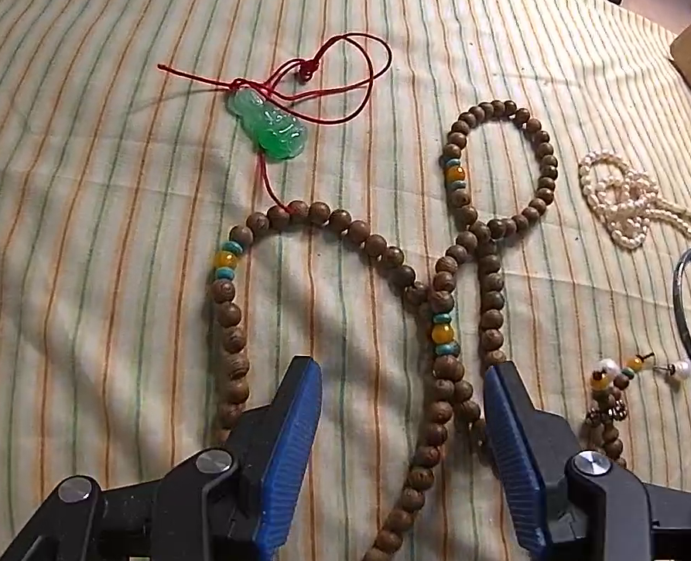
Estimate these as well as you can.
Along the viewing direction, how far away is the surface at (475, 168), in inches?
6.6 inches.
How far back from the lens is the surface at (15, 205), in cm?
11.9 centimeters.
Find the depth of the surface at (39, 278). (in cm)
11.5 centimeters.
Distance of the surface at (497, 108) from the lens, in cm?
17.8 centimeters.
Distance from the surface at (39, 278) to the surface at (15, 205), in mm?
26 millimeters.
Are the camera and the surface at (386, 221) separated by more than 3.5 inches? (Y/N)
Y.
